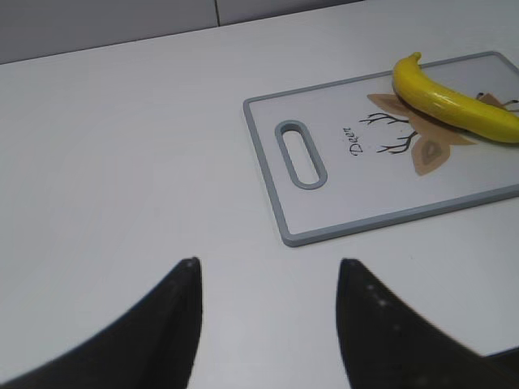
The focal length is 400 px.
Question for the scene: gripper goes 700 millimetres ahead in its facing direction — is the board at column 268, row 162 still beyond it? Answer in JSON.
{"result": false}
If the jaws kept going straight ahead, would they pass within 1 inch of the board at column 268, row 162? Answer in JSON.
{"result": false}
